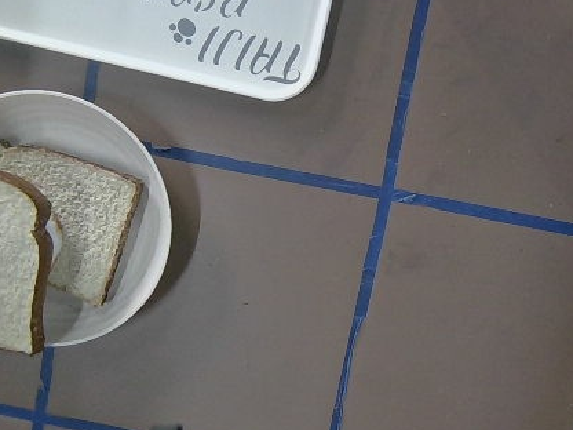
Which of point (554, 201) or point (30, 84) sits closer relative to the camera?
point (554, 201)

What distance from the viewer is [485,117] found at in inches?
19.06

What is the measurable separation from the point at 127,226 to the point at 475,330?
288mm

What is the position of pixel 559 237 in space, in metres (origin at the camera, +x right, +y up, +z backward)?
(0.215, -0.018, -0.489)

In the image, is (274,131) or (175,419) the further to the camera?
(175,419)

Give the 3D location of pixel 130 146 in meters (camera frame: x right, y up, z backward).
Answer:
(-0.119, 0.052, -0.496)

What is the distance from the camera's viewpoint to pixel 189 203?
0.516m

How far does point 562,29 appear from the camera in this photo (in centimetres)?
47.0

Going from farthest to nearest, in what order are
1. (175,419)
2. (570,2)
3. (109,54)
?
(175,419) → (109,54) → (570,2)

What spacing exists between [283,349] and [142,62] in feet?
0.832

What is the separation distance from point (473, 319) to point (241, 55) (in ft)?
0.911

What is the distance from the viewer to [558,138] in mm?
480

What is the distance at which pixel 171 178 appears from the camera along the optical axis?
515 mm

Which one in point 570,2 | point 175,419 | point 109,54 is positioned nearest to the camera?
point 570,2

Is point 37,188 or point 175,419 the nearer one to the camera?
point 37,188

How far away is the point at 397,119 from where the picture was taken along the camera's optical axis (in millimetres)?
491

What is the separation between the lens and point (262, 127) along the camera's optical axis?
0.503 meters

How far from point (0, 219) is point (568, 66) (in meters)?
0.433

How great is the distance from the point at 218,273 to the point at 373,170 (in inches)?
5.91

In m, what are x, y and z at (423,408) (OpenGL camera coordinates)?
(0.112, -0.158, -0.517)

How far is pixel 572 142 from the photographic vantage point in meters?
0.479

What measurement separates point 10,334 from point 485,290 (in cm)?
35.9

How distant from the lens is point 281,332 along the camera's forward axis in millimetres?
521
